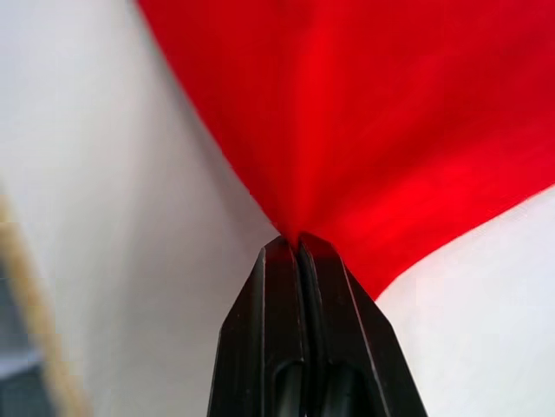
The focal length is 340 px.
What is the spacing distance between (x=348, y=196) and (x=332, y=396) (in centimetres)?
6.2

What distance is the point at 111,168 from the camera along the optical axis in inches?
5.12

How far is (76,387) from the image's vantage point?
0.117 meters

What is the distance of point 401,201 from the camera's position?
11.1 cm

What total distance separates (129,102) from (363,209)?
0.325 feet

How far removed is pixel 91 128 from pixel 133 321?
76 mm

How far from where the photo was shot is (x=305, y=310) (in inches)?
2.69

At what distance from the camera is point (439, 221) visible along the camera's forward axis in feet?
0.365

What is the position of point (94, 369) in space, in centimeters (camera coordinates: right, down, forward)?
(-6.3, 5.7, 11.6)

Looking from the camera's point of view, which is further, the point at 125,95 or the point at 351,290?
the point at 125,95

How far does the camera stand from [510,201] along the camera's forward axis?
115 millimetres

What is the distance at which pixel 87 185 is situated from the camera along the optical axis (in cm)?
12.9

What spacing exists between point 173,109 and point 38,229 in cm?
6.8

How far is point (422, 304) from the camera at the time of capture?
112 mm

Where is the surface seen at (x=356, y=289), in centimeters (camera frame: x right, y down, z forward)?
(1.6, 1.7, 6.8)

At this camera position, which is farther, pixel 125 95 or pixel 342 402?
pixel 125 95

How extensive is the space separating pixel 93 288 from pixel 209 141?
0.223ft

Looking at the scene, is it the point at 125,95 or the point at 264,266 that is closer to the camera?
the point at 264,266

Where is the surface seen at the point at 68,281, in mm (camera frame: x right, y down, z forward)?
(-76, 28, 123)

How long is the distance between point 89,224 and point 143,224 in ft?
0.069

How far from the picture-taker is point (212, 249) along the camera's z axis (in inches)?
4.68
